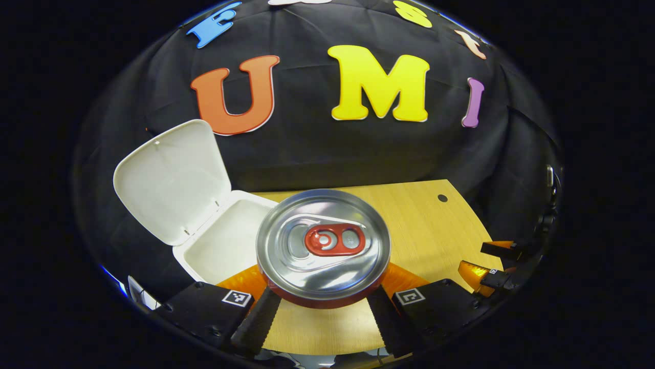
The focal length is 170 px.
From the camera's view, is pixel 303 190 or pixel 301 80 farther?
pixel 303 190

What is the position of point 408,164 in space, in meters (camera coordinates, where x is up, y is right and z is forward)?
(0.116, 0.335, 0.600)

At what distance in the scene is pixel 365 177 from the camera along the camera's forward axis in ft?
2.084

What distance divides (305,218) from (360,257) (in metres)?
0.042

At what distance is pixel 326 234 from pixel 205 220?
26.5 cm

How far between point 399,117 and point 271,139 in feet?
1.441

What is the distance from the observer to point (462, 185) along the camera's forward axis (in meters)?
0.723

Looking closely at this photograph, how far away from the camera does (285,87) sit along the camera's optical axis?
390mm

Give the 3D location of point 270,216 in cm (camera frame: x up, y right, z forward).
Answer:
(-1.9, -3.4, 9.5)

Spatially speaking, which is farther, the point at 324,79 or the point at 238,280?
the point at 324,79

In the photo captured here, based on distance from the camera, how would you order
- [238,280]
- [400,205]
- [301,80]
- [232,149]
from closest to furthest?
[238,280] → [301,80] → [232,149] → [400,205]

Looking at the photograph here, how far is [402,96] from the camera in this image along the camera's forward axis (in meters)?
0.414

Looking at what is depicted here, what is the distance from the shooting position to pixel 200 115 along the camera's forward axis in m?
0.383

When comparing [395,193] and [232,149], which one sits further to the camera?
[395,193]

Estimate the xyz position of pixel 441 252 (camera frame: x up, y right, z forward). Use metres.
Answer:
(-0.245, 0.392, 0.416)

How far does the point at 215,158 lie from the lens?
24.1cm

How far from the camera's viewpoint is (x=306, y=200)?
10.2 cm

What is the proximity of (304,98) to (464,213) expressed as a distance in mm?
844

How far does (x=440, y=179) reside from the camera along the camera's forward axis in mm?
682

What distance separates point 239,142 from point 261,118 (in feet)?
0.394

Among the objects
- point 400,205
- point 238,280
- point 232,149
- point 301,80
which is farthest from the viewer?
point 400,205

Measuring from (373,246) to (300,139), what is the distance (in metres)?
0.485

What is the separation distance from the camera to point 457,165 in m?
0.624
